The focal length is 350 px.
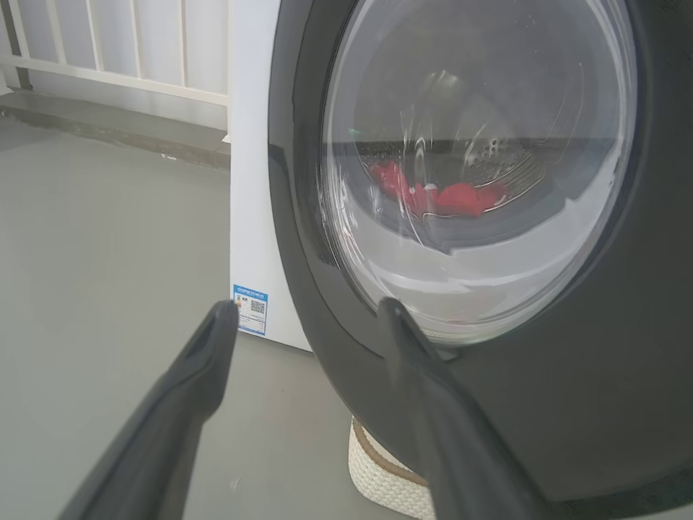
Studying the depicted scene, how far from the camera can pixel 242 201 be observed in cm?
54.2

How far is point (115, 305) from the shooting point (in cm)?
71.3

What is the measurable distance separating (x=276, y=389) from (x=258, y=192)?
0.361 m

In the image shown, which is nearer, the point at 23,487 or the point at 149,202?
the point at 23,487

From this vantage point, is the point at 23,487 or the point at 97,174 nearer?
the point at 23,487

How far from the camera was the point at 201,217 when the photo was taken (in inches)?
41.85

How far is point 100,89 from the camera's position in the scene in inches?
56.87

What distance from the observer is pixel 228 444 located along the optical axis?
53.4 cm

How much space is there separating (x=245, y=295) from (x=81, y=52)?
1.417 m

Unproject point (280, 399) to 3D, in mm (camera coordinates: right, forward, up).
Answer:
(-119, 621, -254)

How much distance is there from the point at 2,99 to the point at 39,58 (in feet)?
0.885

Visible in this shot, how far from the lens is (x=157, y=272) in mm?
828

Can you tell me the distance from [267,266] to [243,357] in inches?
8.34

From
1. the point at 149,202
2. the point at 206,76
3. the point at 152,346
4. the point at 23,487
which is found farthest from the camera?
the point at 206,76

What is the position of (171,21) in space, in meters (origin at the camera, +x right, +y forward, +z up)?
(-0.625, 1.221, 0.860)

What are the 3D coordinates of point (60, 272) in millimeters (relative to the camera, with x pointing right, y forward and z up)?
(-677, 760, -28)

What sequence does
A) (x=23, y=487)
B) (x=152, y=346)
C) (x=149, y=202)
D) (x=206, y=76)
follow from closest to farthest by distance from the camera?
1. (x=23, y=487)
2. (x=152, y=346)
3. (x=149, y=202)
4. (x=206, y=76)

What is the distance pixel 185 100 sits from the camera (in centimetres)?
144.9

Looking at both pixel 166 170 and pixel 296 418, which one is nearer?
pixel 296 418

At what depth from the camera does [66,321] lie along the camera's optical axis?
65.4 cm

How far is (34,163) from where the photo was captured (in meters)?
1.159

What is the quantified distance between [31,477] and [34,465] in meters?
0.017

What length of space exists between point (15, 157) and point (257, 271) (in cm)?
127.2
